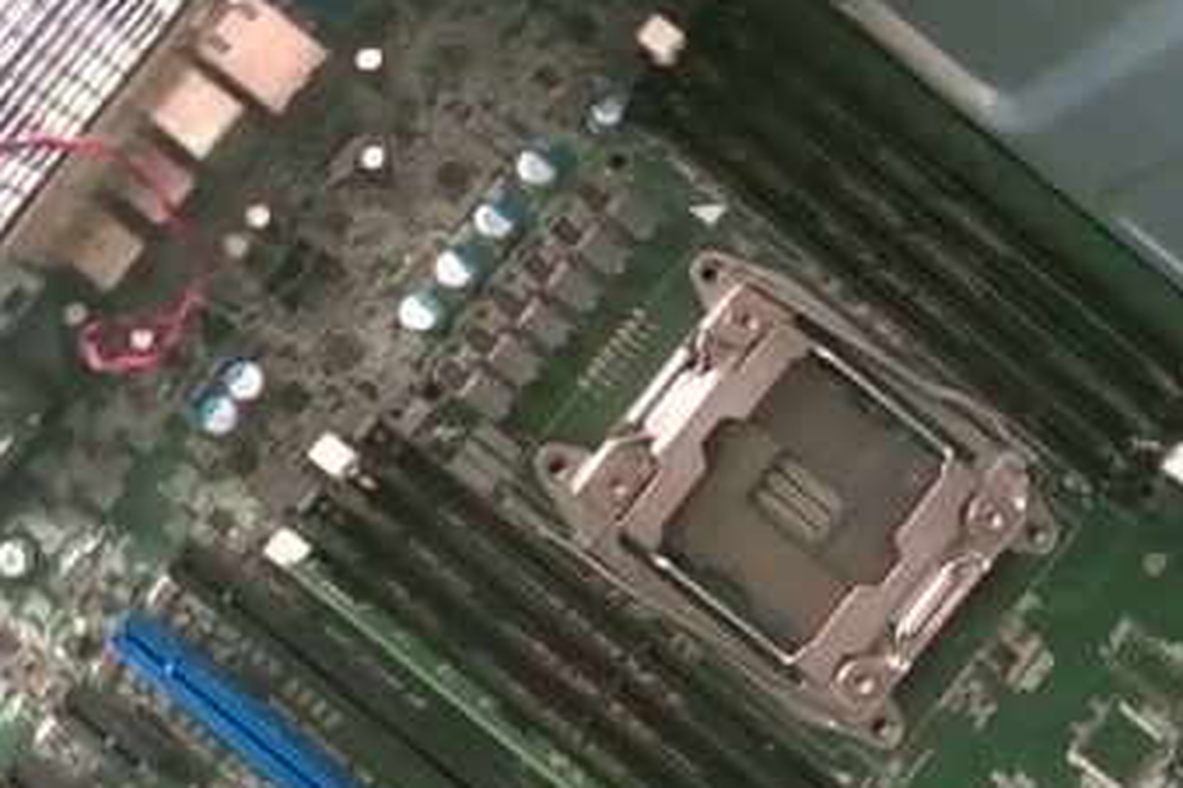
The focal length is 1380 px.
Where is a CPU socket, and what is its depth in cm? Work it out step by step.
Position in the image: (803, 499)
Opposite edges: (656, 379), (954, 613)
Size in the image = √((954 - 656)² + (613 - 379)²) = 379 px
Physical size ≈ 8.4 cm
Depth = focal length · physical size / size in the image = 1380 · 8.4 / 379 = 30.6 cm
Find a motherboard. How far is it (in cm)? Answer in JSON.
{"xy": [638, 467], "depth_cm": 30.9}
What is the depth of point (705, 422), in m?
0.30
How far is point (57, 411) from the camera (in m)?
0.31
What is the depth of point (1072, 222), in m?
0.31
